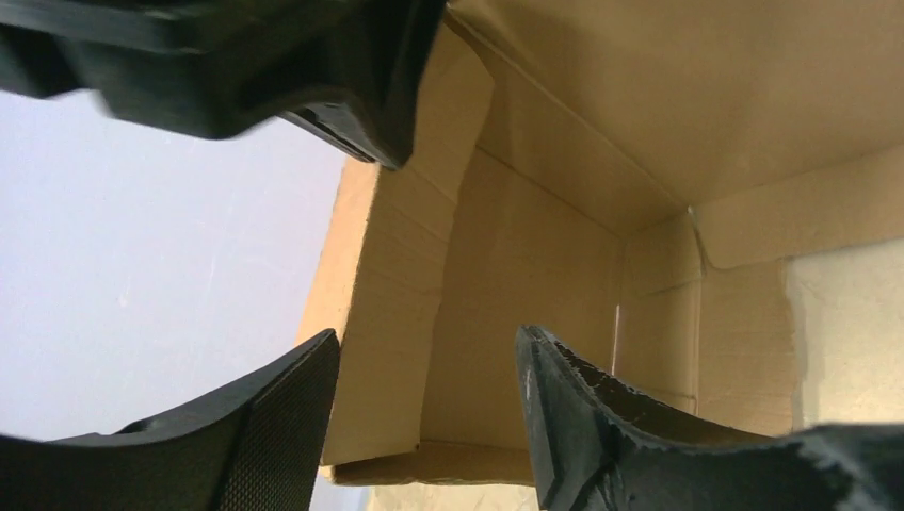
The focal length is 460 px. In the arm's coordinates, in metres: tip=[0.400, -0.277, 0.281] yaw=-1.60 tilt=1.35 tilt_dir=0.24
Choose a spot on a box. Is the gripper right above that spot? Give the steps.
Box: at (682, 157)
Going straight down, the gripper lands at: (738, 392)
Offset right in the image: about 0.022 m (measured in the arm's xy plane; from this camera angle, the point appears left of the landing spot)
Offset up in the image: about 0.142 m
Image right, in the arm's axes = (cos(yaw), sin(yaw)) = (cos(-1.60), sin(-1.60)) = (-0.029, -1.000)
Image up, in the arm's axes = (-sin(yaw), cos(yaw)) = (1.000, -0.029)
Move = offset right * image right + offset up * image up = 0.022 * (-0.029, -1.000) + 0.142 * (1.000, -0.029) = (0.141, -0.026) m
Goal = tip + move = (0.400, -0.277) + (0.141, -0.026) = (0.541, -0.303) m
Length of the move = sqrt(0.141^2 + (-0.026)^2) = 0.143 m
Lined up (within 0.02 m)? 0.143 >= 0.02, so no
